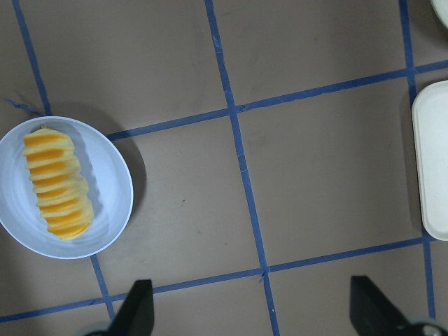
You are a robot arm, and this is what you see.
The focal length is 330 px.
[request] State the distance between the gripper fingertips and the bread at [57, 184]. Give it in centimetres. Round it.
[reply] 35 cm
